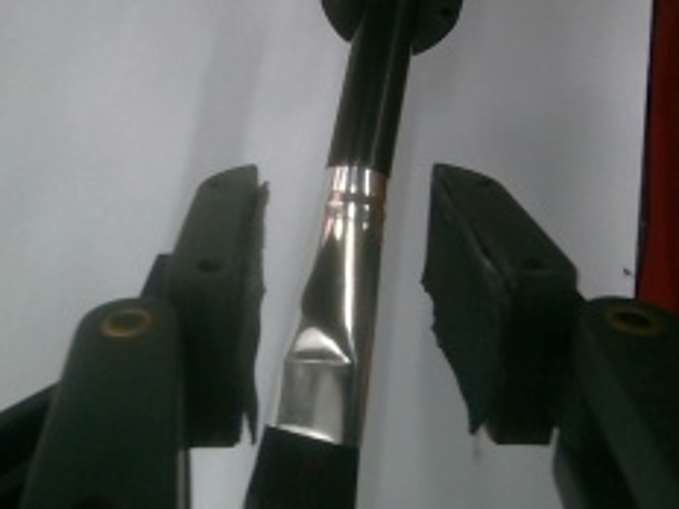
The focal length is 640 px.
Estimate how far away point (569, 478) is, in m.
0.068
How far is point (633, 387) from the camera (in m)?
0.058
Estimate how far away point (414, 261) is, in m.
0.166
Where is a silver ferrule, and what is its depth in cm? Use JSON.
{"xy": [320, 405], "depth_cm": 8.7}
